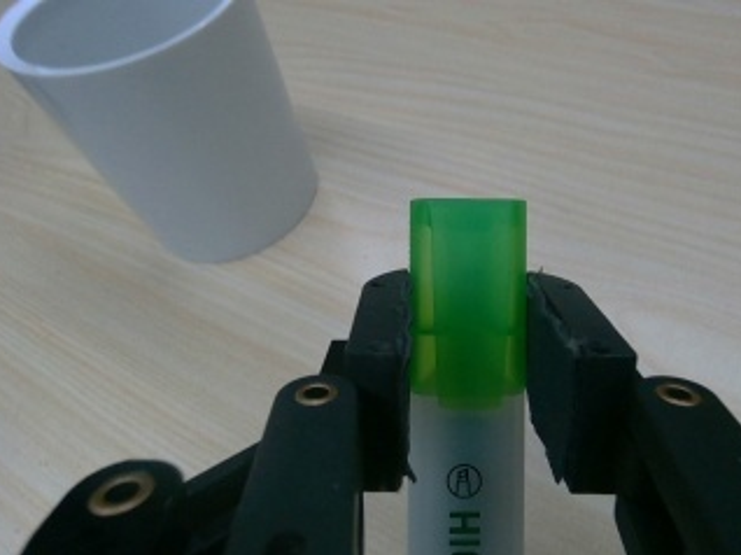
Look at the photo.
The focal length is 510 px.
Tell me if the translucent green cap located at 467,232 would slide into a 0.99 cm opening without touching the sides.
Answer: nope
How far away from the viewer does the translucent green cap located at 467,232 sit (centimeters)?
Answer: 9.3
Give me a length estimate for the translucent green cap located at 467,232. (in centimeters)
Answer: 3.8
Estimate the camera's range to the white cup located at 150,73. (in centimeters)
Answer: 15.2
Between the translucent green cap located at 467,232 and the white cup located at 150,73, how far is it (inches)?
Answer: 4.8
